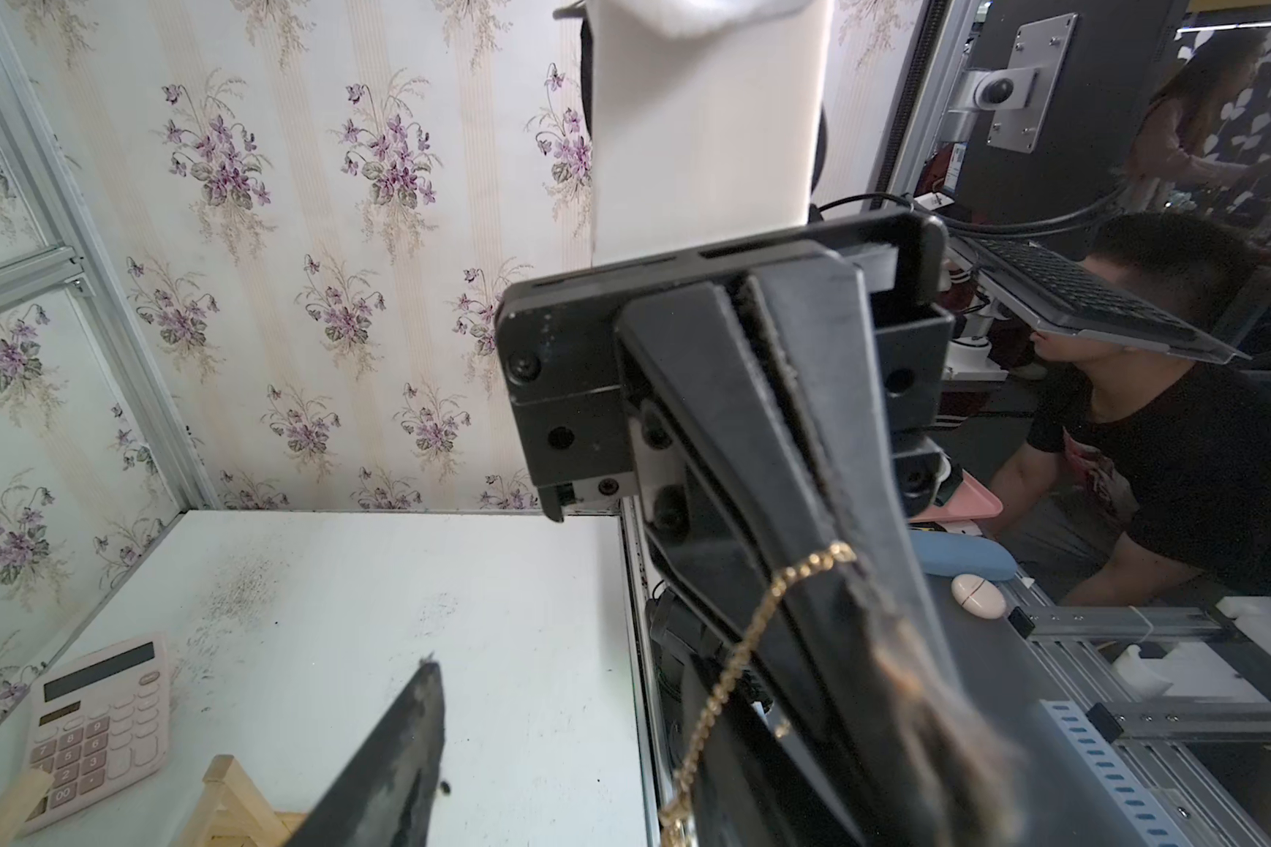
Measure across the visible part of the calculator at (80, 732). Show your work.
Physical span: about 13.8 cm
Edge pixels: (30, 731), (168, 736)
Apparent span = sqrt((168 - 30)^2 + (736 - 731)^2) = 138 px
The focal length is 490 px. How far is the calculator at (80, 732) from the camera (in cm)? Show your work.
Distance from the camera = focal length * physical span / apparent span = 490 * 13.8 / 138 = 49.0 cm
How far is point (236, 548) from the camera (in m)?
0.74
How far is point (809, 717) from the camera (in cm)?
6.4
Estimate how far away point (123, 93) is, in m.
0.57
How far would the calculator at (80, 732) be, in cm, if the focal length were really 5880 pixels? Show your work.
Distance from the camera = focal length * physical span / apparent span = 5880 * 13.8 / 138 = 588.0 cm
